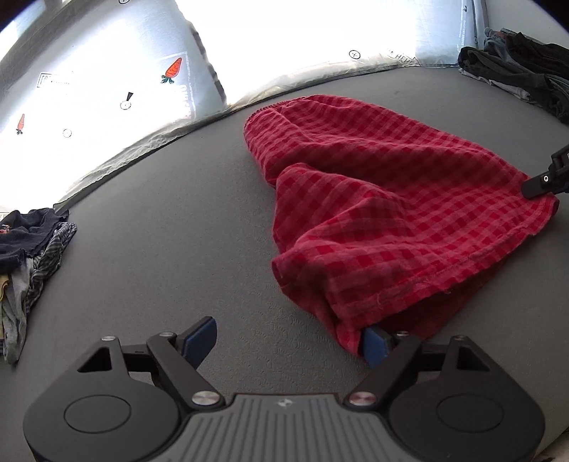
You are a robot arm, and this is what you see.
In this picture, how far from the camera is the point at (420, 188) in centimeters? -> Approximately 21.7 cm
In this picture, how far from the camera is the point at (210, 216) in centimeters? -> Approximately 29.5 cm
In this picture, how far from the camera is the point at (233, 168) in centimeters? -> Approximately 35.4 cm
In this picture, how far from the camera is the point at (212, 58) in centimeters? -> Approximately 45.2 cm
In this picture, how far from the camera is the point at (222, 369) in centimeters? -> Approximately 17.4 cm
